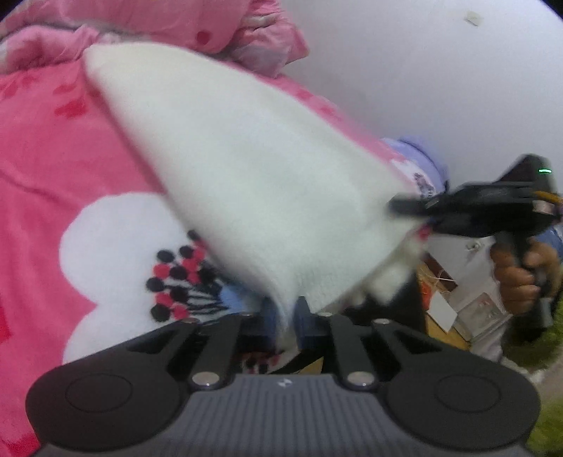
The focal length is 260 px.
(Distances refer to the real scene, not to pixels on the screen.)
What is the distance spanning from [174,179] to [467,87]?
59.45 inches

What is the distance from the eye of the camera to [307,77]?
1.477m

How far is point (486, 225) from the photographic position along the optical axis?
165 mm

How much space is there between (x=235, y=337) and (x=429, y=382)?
0.203ft

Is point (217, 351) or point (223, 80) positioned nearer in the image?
point (217, 351)

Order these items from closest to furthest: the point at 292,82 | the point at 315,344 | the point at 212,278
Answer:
the point at 315,344 → the point at 212,278 → the point at 292,82

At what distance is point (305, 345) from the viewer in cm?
9.6

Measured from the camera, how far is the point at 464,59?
88.0cm

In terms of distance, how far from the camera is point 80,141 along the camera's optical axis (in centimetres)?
19.4

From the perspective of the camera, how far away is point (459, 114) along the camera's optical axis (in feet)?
3.405

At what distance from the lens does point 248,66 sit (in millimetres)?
666

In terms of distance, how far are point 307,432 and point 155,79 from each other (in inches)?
13.62

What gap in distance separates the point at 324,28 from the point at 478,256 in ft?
5.523

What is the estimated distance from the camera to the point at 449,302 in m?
1.188

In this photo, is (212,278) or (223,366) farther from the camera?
(212,278)

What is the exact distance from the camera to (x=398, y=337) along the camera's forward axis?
82 mm

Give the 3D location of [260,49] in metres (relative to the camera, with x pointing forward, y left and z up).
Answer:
(0.617, 0.068, 0.563)

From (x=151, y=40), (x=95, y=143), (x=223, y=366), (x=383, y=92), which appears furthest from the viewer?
(x=383, y=92)

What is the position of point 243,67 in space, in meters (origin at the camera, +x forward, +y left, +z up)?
(0.671, 0.122, 0.532)

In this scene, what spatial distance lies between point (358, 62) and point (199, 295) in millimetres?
1641

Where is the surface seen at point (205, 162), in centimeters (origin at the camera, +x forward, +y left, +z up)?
(19.3, 6.1, 6.1)

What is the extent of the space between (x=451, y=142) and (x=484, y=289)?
782 mm

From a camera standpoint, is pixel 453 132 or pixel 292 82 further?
pixel 453 132
